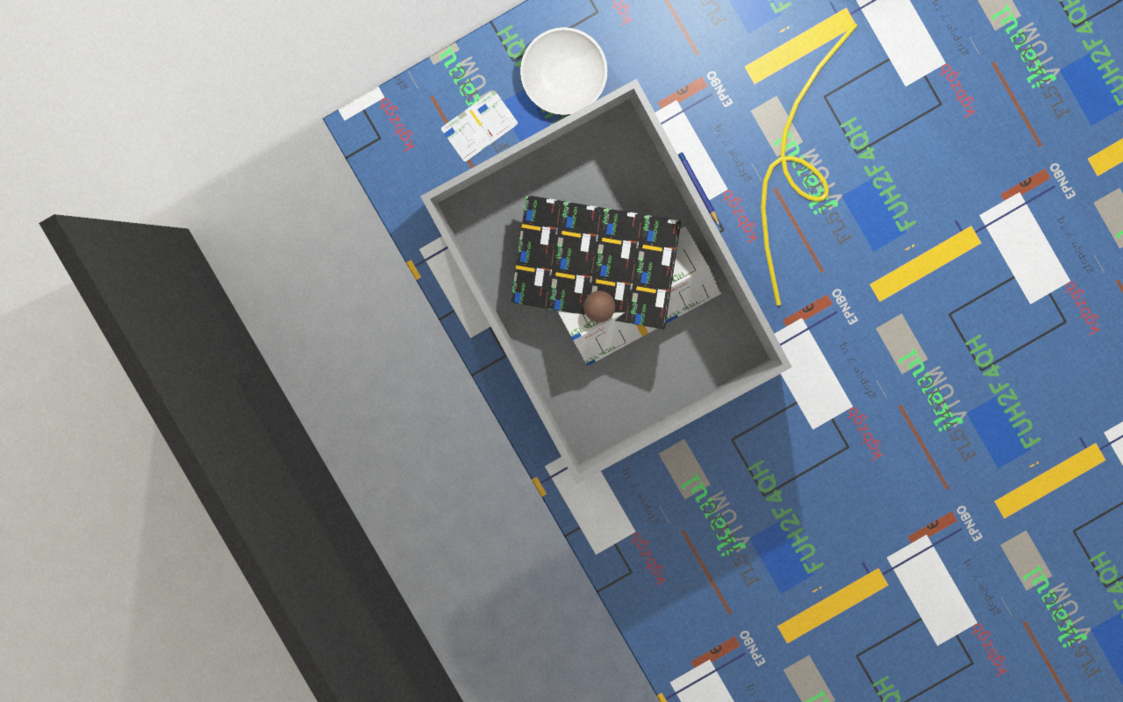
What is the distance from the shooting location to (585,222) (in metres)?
3.648

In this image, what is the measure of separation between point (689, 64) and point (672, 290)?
308mm

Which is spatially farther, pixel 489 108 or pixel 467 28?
pixel 467 28

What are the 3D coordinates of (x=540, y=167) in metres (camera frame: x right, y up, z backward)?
(-0.027, 0.238, -3.739)

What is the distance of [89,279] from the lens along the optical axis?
10.503ft

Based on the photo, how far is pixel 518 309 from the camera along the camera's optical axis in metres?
3.744

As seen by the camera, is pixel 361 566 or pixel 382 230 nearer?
pixel 361 566

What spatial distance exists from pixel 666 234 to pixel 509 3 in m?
0.842

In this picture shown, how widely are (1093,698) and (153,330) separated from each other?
1312mm

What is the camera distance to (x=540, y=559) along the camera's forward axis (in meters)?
4.368

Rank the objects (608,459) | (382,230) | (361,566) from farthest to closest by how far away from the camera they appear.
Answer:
(382,230) → (361,566) → (608,459)

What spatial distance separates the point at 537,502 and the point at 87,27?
0.985 metres

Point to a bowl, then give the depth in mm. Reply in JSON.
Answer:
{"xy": [563, 70], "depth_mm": 3734}

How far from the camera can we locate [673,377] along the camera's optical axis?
12.292 feet

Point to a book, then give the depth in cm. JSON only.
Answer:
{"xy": [596, 260], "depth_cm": 364.9}

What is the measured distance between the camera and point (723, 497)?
3.754 meters

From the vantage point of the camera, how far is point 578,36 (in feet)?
12.192

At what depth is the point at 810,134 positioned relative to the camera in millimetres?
3741

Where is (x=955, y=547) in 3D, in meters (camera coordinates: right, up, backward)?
(0.513, -0.255, -3.756)
